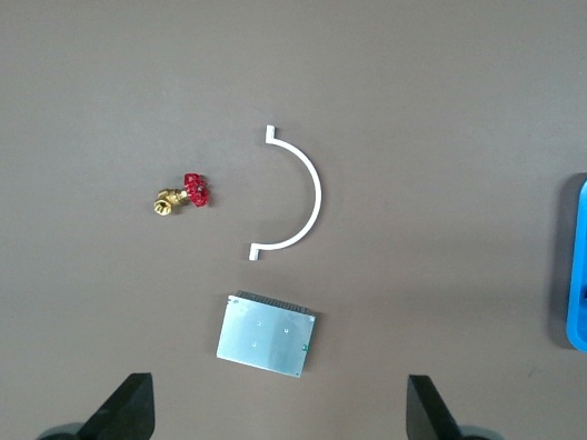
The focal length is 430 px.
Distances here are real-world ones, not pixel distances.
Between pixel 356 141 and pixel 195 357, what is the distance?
0.419 meters

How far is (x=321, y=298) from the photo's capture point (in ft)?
2.155

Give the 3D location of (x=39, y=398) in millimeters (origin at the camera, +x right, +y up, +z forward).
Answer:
(-420, -296, 710)

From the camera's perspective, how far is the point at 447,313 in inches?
25.29

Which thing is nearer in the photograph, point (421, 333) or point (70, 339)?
point (421, 333)

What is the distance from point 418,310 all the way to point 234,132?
1.266 feet

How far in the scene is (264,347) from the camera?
0.632 meters

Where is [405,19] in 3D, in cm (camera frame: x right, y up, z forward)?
(15.9, 28.4, 61.3)

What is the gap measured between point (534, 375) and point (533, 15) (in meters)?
0.529

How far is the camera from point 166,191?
0.642 metres

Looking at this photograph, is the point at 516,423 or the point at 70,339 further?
the point at 70,339

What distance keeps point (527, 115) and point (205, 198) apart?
47.9 cm

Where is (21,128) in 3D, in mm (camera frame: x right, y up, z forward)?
(-417, 140, 675)

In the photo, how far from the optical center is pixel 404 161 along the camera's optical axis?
0.630 meters

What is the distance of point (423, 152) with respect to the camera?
62.6 cm

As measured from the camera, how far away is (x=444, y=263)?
63.7 centimetres

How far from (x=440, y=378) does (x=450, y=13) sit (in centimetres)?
53.8

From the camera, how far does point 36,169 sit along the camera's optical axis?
67.9 cm

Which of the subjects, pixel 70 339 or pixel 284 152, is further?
pixel 70 339

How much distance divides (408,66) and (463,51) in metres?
0.079

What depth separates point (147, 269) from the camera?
2.222 feet
